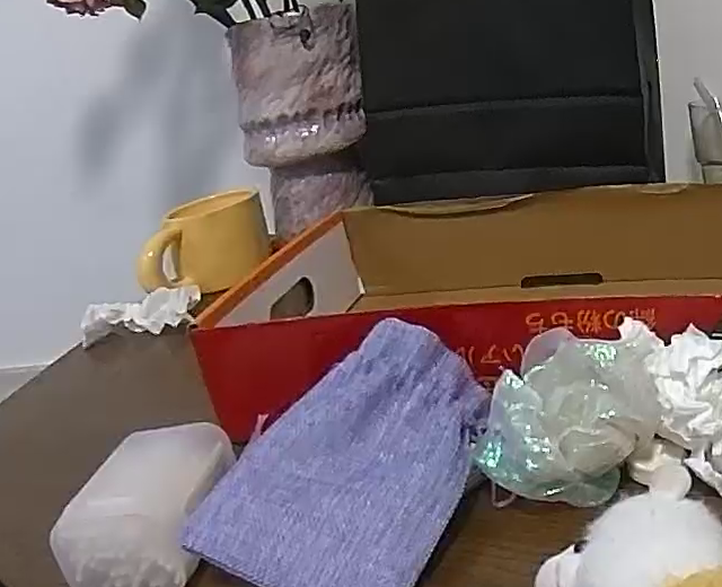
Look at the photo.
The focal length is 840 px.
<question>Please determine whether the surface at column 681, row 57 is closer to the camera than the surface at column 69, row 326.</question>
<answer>yes</answer>
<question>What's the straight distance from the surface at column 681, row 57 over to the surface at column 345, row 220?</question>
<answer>My estimate is 36.2cm.</answer>
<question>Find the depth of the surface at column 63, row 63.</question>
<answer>I'd estimate 105.8cm.</answer>
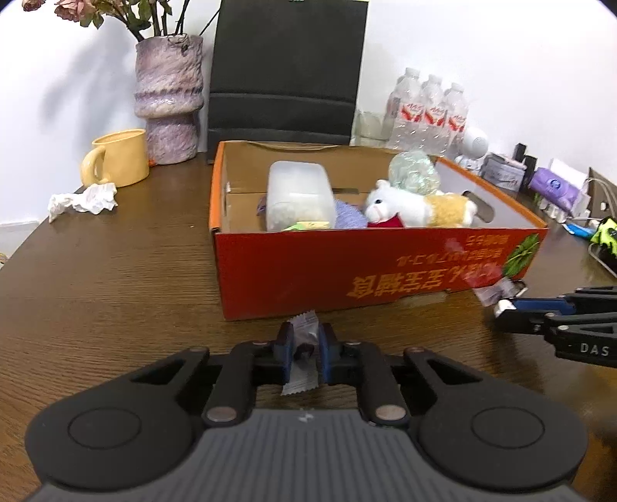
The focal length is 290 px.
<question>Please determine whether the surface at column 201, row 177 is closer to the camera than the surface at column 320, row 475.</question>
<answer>no</answer>
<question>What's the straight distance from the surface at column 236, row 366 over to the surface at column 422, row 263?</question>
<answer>My estimate is 16.2cm.</answer>
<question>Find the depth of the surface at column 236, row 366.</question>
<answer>I'd estimate 8.0cm.</answer>
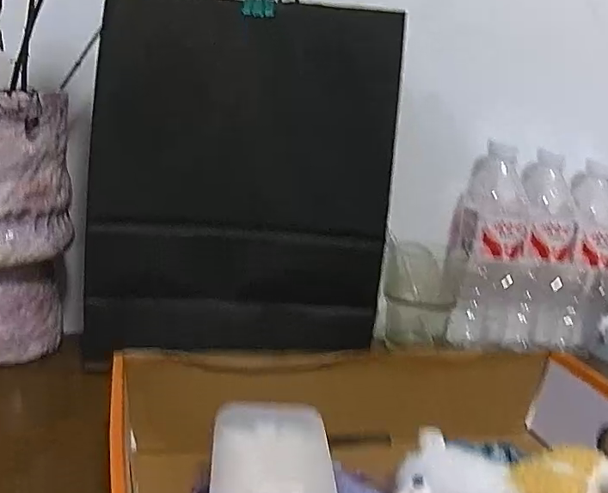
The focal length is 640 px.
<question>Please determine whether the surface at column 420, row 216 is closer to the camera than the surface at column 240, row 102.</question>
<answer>no</answer>
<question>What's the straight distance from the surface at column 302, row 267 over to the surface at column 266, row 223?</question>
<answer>My estimate is 4.9cm.</answer>
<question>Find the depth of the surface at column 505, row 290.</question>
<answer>I'd estimate 66.7cm.</answer>
